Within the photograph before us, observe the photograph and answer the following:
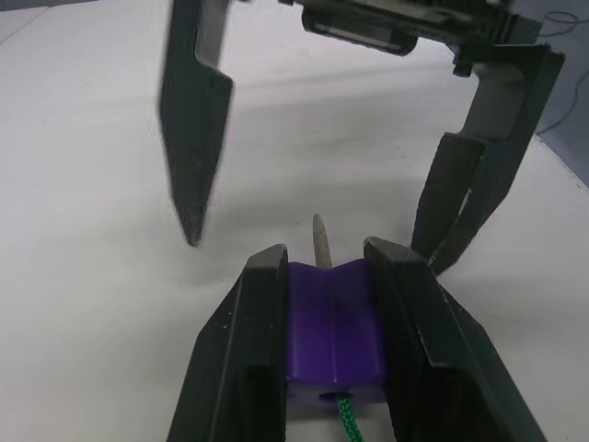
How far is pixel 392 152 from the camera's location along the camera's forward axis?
17.5 cm

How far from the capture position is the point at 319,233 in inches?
5.40

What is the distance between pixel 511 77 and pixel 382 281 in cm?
6.4

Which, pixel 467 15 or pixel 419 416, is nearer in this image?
pixel 419 416

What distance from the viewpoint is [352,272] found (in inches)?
3.40

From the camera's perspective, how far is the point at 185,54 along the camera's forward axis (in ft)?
0.29

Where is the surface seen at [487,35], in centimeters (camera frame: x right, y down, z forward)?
(5.0, -4.8, 9.2)

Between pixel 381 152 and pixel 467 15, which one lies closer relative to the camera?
pixel 467 15

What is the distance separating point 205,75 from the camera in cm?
9.2

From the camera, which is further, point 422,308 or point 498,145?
point 498,145

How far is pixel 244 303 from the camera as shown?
2.65 inches

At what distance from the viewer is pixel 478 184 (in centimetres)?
9.4

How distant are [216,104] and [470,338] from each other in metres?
0.08

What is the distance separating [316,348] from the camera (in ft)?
0.24

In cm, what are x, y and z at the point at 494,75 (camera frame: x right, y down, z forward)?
(5.4, -3.9, 9.6)

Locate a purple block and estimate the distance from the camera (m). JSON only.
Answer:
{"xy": [337, 335], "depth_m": 0.076}

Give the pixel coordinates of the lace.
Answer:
[349, 425]
